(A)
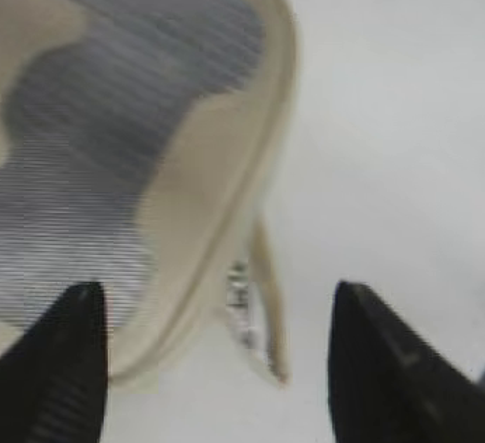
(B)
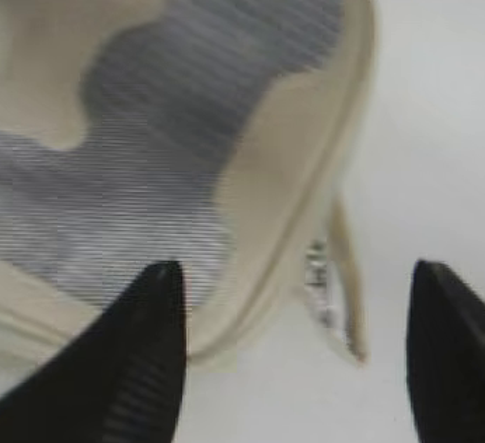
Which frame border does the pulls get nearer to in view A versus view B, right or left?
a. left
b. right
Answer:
a.
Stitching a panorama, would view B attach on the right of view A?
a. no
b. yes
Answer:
a.
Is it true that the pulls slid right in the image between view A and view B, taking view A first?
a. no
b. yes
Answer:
b.
